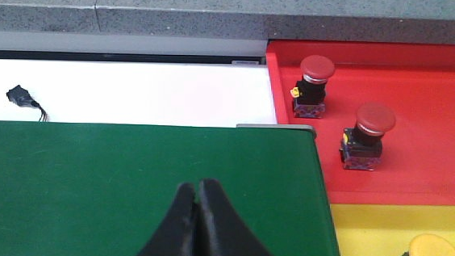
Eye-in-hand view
To avoid the red-capped button at (375, 117), does the gripper go right or left?
A) right
B) left
B
If you had to move the yellow button at (432, 254) by hand to line it up with the gripper, which sideways direction in the image would you move it?
A) right
B) left
B
Determine whether the yellow button at (432, 254) is down or up from the red-capped button at (375, 117) in the image.
A) down
B) up
A
